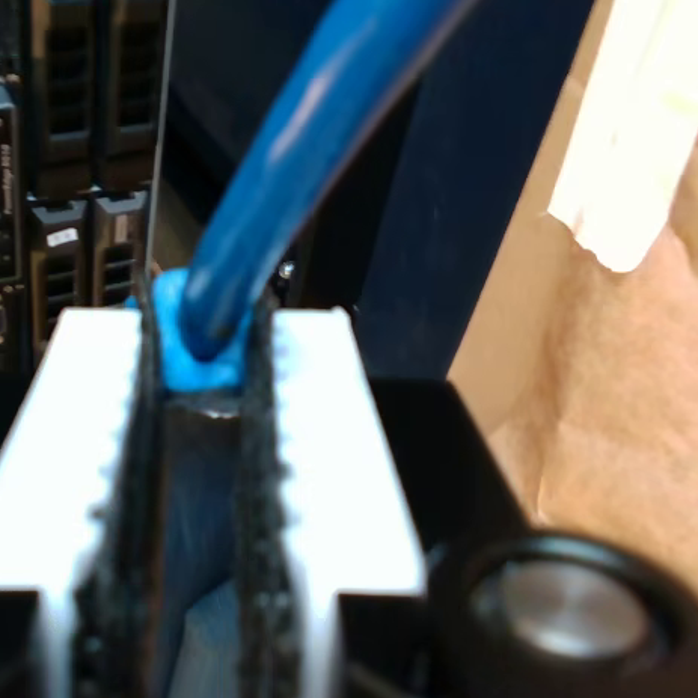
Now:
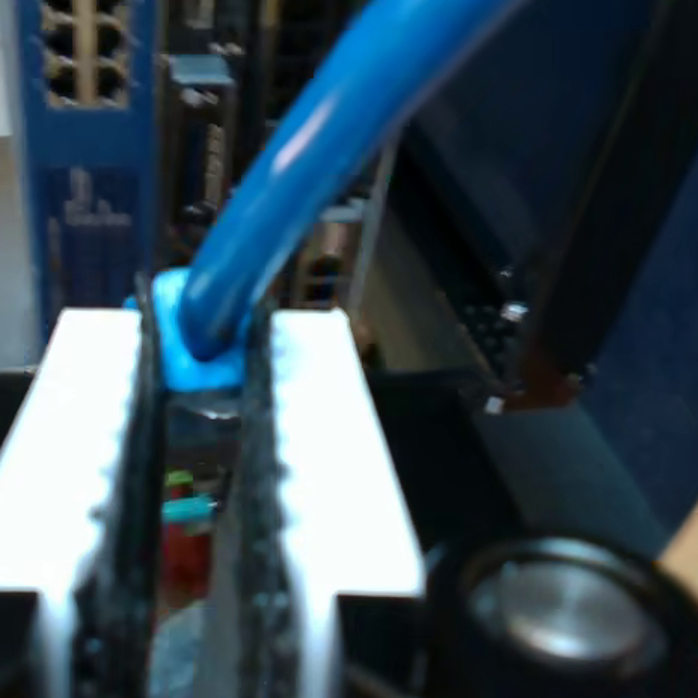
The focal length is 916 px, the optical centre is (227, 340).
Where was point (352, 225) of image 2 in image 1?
[136, 214]
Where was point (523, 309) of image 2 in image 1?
[292, 267]
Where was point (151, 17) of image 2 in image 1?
out of view
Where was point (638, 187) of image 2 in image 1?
[363, 156]
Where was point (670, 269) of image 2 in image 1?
[397, 219]
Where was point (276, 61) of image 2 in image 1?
[49, 84]
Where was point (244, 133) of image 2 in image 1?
[31, 148]
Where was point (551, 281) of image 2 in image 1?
[308, 240]
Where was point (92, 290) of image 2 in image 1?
out of view
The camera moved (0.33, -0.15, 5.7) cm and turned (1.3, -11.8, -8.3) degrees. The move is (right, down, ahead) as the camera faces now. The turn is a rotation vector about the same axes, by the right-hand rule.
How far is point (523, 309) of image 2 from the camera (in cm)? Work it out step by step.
In image 1: (292, 267)
Lens distortion: small
Corrected for the turn = (292, 267) rotated by (-1.3, 11.8, 8.3) degrees = (495, 310)
Disparity in x = 495 - 523 = -28 px
Pixels from centre = 495 - 227 = 268 px
Depth = (focal length · move right - pixels from centre · move ahead) / disparity = (916 · 0.33 - 268 · 5.7) / (-28) = (302.28 - 1527.6) / (-28) = -1225.32 / (-28) = 43.8 cm
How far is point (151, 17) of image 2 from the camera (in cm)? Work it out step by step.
In image 1: out of view, so can't triangulate
Depth ≈ 28.6 cm
